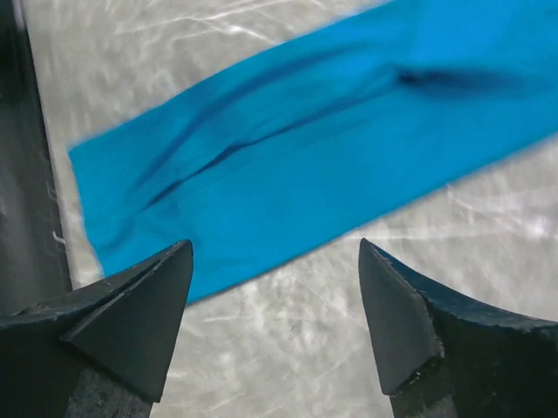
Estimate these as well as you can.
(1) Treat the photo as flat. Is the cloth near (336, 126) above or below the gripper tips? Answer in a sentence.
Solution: In the photo, the cloth near (336, 126) is above the gripper tips.
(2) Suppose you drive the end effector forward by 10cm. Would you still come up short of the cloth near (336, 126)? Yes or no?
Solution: yes
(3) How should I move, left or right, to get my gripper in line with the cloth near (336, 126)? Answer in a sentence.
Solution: I'm going with right.
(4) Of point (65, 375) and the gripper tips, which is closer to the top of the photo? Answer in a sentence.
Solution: The gripper tips are closer to the top edge than point (65, 375).
